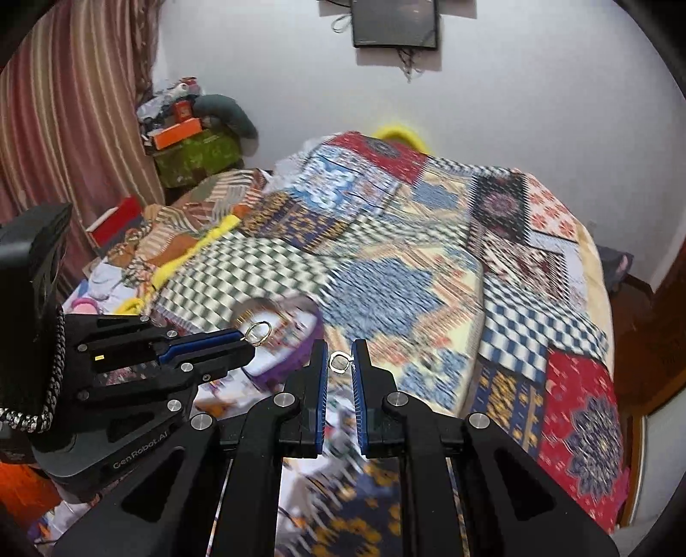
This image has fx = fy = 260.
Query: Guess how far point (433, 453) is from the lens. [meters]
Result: About 0.054 m.
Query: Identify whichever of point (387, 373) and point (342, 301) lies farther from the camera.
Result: Point (342, 301).
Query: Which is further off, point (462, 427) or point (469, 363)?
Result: Point (469, 363).
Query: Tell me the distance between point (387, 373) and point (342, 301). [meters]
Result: About 0.202 m.
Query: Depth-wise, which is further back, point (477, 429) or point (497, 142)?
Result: Point (497, 142).
